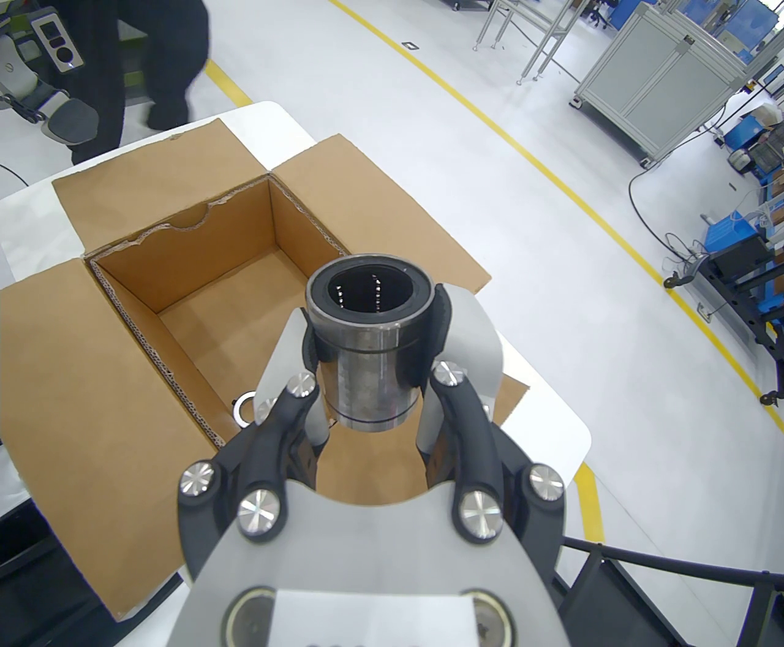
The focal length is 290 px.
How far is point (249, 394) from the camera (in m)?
0.404
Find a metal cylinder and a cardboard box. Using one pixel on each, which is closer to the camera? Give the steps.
Metal cylinder: pixel (369, 304), depth ≈ 13.6 cm
Cardboard box: pixel (129, 349), depth ≈ 26.9 cm
Depths: 13.6 < 26.9
Answer: metal cylinder
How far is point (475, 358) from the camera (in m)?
0.092
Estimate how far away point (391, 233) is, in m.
0.369
